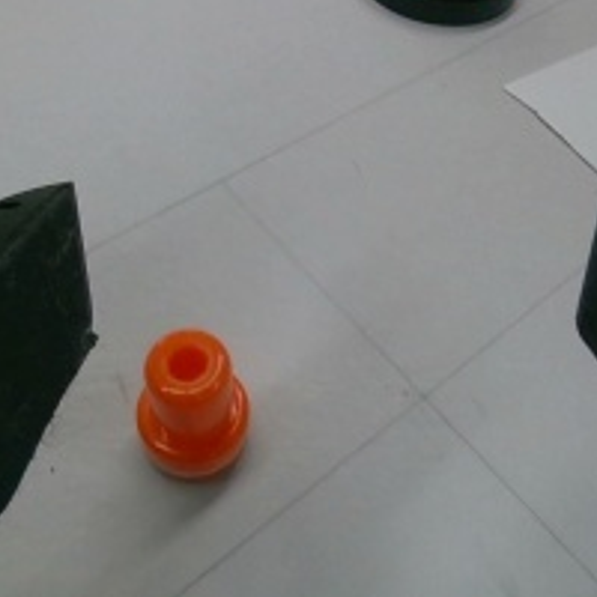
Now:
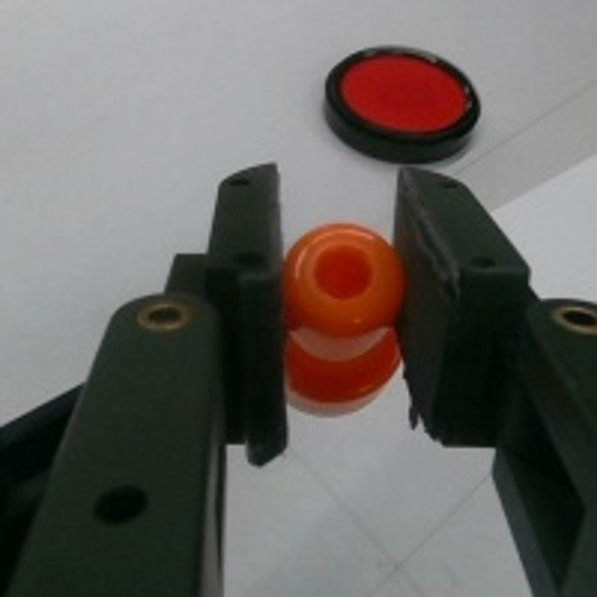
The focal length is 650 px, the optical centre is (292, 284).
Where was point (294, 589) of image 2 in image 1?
[316, 412]
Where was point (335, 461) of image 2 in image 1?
[362, 297]
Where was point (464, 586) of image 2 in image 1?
[492, 418]
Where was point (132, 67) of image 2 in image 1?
out of view
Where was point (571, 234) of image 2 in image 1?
out of view
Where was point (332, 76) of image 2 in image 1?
out of view
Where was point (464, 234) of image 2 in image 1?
on the gripper
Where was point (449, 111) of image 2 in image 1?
out of view
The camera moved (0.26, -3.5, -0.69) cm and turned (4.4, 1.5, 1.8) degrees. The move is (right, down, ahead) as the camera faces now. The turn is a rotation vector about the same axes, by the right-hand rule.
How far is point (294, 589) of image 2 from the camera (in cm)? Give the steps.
Same point in image 1: (316, 412)
Lens distortion: small
Corrected for the turn = (316, 412) rotated by (-4.4, -1.5, -1.8) degrees = (304, 464)
Parallax in y = 464 - 589 = -125 px
Pixels from centre = 464 - 284 = 180 px
Depth = (focal length · move down - pixels from centre · move ahead) / parallax = (650 · (-3.5) - 180 · (-0.69)) / (-125) = (-2275 - (-124.2)) / (-125) = -2150.8 / (-125) = 17.2 cm
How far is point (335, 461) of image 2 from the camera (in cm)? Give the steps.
Same point in image 1: (362, 297)
Lens distortion: small
Corrected for the turn = (362, 297) rotated by (-4.4, -1.5, -1.8) degrees = (346, 345)
Parallax in y = 345 - 461 = -116 px
Pixels from centre = 345 - 284 = 61 px
Depth = (focal length · move down - pixels from centre · move ahead) / parallax = (650 · (-3.5) - 61 · (-0.69)) / (-116) = (-2275 - (-42.09)) / (-116) = -2232.91 / (-116) = 19.2 cm
